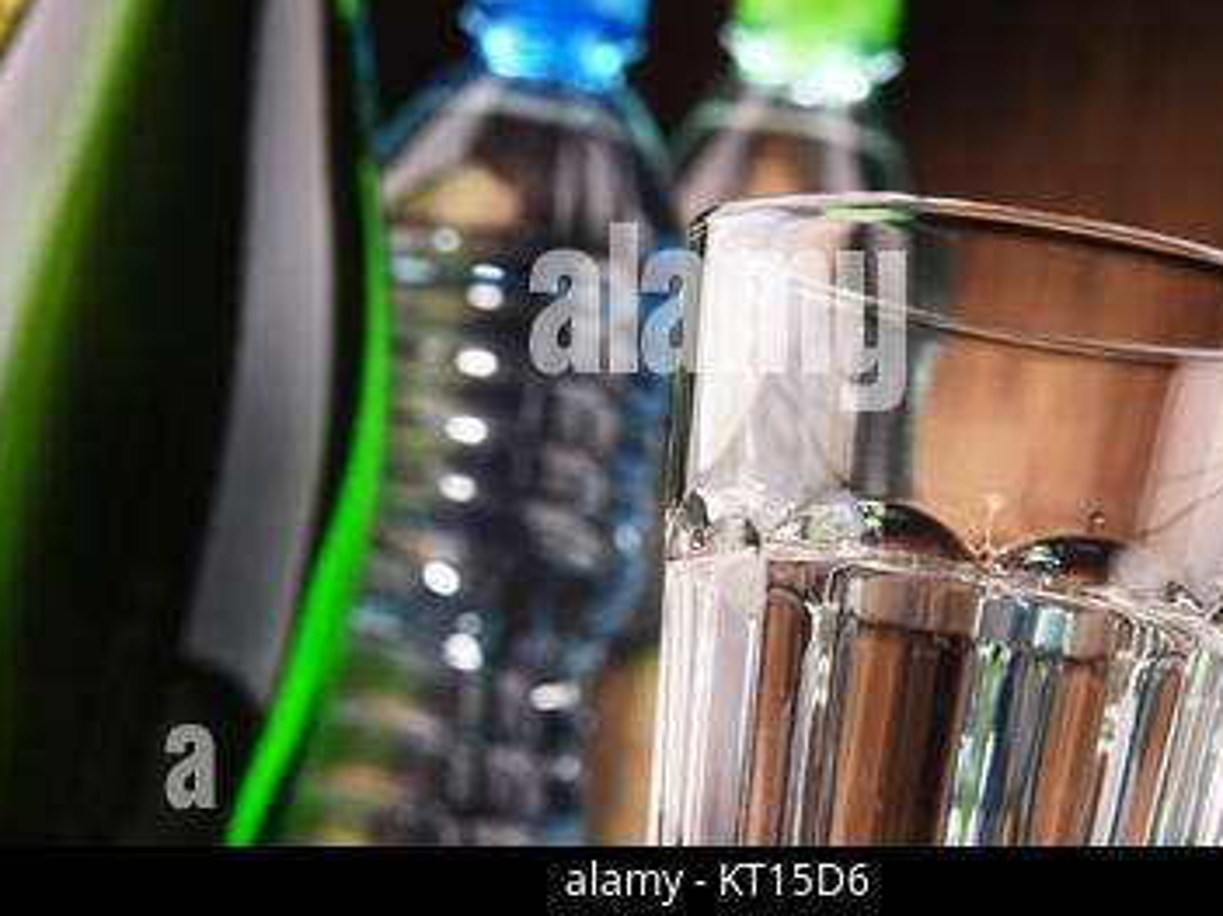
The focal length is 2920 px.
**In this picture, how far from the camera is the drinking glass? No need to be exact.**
13 inches

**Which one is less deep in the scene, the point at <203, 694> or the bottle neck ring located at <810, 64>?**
The point at <203, 694>

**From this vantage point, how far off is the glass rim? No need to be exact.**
13 inches

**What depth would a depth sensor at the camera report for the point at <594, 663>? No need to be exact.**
23 inches

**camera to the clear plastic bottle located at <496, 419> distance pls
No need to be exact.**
24 inches

